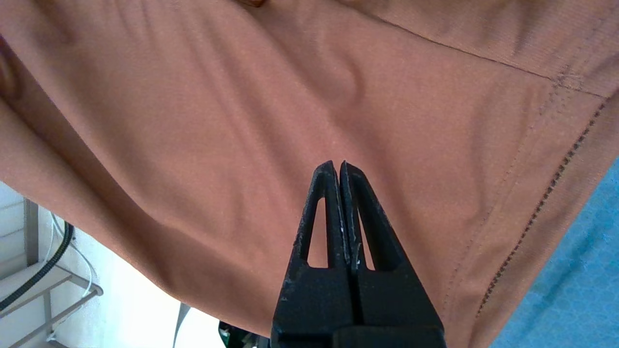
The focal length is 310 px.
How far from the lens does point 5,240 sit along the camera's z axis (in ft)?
4.19

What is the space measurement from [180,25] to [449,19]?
0.16 meters

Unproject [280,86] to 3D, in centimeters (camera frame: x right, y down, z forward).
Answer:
(-1.9, -5.4, 19.2)

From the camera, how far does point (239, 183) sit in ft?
0.69

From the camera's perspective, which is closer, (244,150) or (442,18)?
(442,18)

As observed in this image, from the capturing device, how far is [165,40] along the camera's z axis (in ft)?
0.66

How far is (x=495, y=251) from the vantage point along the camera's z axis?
0.19m

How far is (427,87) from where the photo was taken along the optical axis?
0.17 m

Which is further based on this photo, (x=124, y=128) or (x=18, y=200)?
(x=18, y=200)

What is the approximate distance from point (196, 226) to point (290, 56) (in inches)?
5.31

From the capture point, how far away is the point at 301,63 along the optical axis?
189 mm

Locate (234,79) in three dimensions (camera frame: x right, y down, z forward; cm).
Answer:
(-4.8, -6.0, 19.4)

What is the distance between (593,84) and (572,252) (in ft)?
0.31

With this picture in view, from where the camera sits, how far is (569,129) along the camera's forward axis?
15.8cm

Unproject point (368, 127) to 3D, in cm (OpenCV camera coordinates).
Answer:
(3.4, -2.8, 18.6)

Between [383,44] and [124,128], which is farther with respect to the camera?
[124,128]

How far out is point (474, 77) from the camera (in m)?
0.16

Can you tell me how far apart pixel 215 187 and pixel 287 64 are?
0.10 metres

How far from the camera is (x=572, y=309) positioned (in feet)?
0.60

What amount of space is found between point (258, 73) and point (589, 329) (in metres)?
0.25

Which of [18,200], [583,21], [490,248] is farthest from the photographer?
[18,200]

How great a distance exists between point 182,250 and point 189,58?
0.14 metres

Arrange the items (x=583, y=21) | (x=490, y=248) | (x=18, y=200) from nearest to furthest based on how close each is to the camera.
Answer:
(x=583, y=21), (x=490, y=248), (x=18, y=200)
